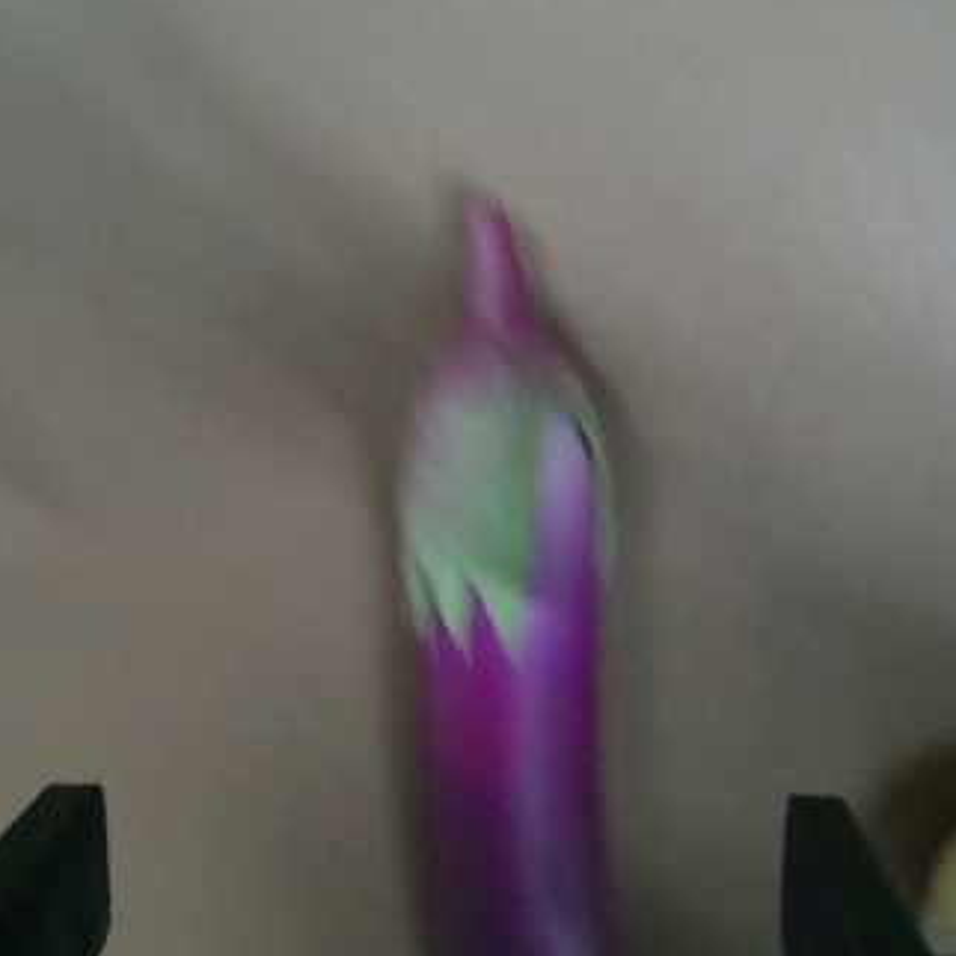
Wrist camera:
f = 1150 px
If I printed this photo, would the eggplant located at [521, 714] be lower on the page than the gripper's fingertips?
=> no
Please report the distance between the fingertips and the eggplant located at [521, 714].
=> approx. 0.049 meters
